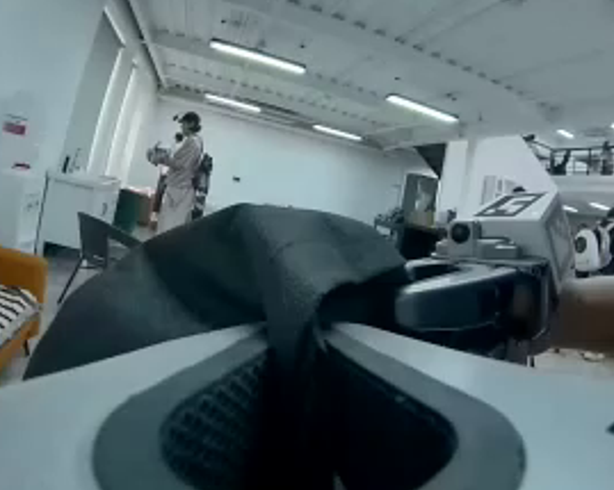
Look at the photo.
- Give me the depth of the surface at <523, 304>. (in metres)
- 0.23 metres
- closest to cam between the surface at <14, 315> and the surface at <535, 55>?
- The surface at <14, 315>
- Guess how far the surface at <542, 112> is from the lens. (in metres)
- 3.65 metres
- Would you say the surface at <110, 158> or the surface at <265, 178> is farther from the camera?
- The surface at <265, 178>
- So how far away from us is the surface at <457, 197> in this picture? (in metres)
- 5.37 metres
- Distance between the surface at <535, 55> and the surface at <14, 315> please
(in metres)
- 4.09 metres
